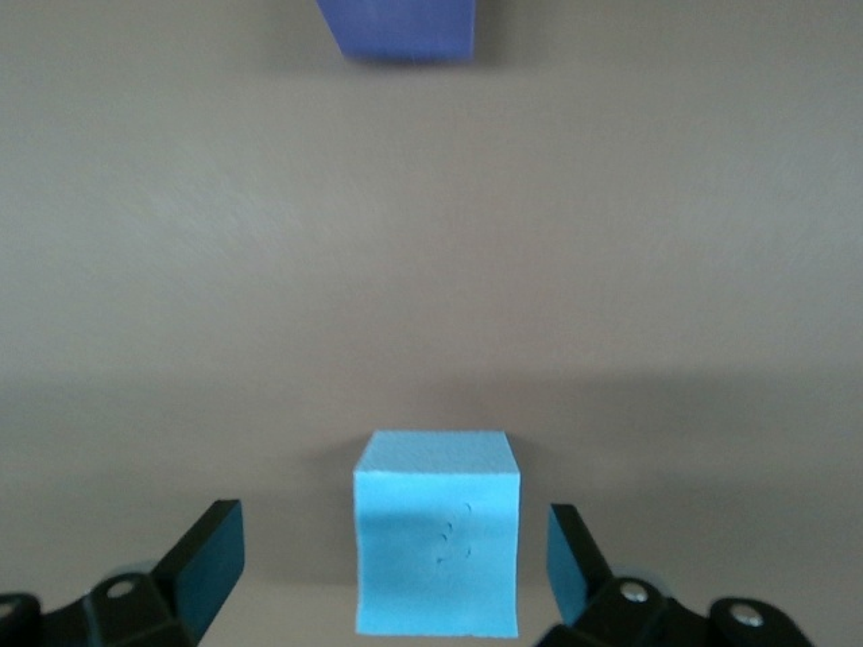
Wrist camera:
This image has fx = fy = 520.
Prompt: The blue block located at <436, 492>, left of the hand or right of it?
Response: right

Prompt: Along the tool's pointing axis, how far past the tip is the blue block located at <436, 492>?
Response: roughly 2.0 cm

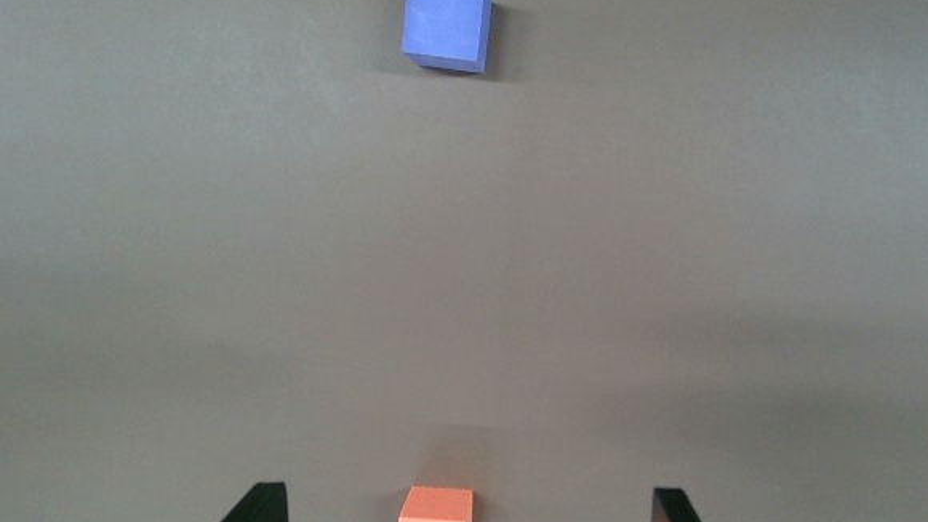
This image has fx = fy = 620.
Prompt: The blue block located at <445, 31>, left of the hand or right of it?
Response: left

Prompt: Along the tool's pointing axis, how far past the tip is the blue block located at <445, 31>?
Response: roughly 34.0 cm

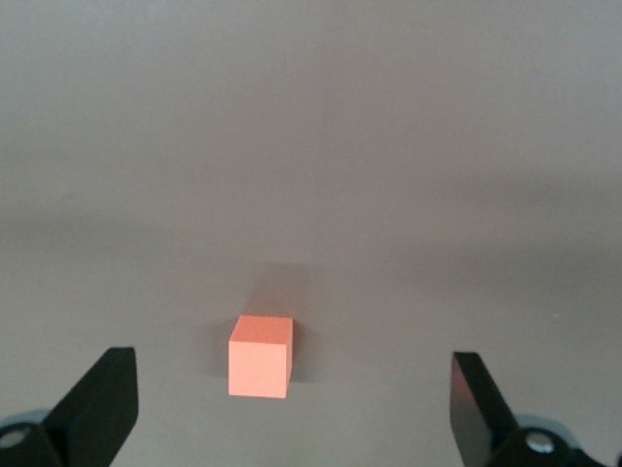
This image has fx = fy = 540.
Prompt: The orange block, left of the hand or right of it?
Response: left

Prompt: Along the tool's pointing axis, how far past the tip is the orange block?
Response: roughly 37.0 cm

